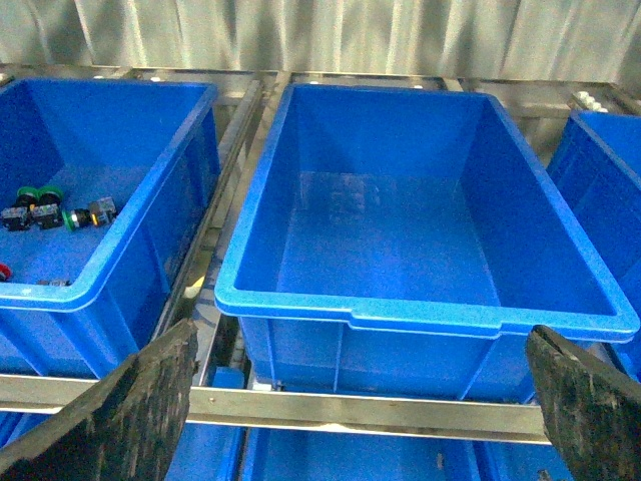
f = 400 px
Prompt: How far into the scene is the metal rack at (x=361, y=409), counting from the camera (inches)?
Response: 16.2 inches

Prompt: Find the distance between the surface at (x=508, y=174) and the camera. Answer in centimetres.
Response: 56.3 centimetres

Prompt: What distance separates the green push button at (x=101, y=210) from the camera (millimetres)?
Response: 645 millimetres

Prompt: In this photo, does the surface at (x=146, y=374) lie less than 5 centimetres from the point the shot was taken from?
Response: no

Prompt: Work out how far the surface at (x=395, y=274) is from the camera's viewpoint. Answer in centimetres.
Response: 59.4 centimetres

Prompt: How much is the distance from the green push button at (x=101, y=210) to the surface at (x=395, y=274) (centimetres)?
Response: 47.9 centimetres

